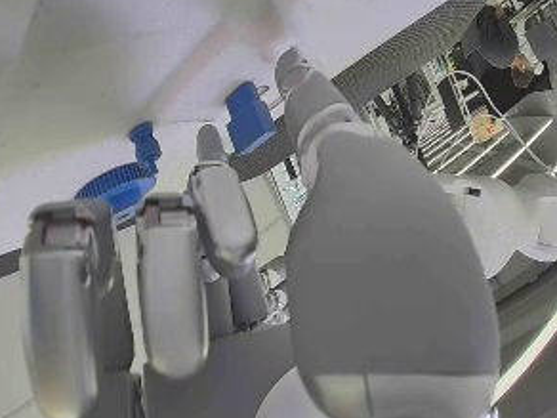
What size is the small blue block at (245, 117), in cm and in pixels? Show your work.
Actual size: about 2.3 cm
Endpoints: (227, 127), (266, 107)
Size in pixels = sqrt((266 - 227)^2 + (127 - 107)^2) = 44 px
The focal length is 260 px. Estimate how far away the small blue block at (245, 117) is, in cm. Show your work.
Distance = focal length * actual size / size in pixels = 260 * 2.3 / 44 = 13.6 cm
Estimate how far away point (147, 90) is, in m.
0.102
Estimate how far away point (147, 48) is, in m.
0.081
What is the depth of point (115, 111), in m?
0.100
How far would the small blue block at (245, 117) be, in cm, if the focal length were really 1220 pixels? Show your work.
Distance = focal length * actual size / size in pixels = 1220 * 2.3 / 44 = 63.8 cm
